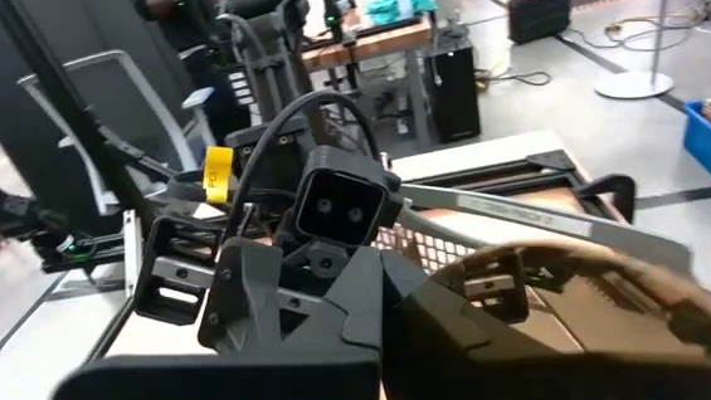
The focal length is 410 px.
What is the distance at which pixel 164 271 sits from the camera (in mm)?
205

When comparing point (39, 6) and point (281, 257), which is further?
point (39, 6)

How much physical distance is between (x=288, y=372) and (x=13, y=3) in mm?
725

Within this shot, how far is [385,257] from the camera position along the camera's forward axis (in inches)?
3.86

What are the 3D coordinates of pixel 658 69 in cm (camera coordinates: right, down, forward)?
(199.9, -85.9, 274.7)

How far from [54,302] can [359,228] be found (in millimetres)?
2352

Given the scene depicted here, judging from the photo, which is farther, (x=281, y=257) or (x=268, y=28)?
(x=268, y=28)

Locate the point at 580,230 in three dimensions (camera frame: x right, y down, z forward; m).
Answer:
(0.162, 0.022, 0.299)

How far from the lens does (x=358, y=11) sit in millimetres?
2080

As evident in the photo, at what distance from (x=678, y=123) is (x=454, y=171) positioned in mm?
2125

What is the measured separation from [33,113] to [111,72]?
0.399 m

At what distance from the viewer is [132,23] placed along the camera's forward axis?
7.927 feet

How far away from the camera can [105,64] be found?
5.778 ft

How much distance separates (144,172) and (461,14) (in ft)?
15.928

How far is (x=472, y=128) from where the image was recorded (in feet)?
8.162

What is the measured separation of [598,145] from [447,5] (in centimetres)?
229.0

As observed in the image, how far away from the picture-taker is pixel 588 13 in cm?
407.0

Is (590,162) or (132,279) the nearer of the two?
(132,279)

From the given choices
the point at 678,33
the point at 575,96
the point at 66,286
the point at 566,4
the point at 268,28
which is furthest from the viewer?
the point at 566,4

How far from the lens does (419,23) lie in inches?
72.77

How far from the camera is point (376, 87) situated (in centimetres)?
302.0

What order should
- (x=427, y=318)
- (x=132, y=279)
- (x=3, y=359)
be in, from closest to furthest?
(x=427, y=318) < (x=132, y=279) < (x=3, y=359)

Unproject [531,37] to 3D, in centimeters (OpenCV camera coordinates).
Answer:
(159.2, -147.5, 373.5)
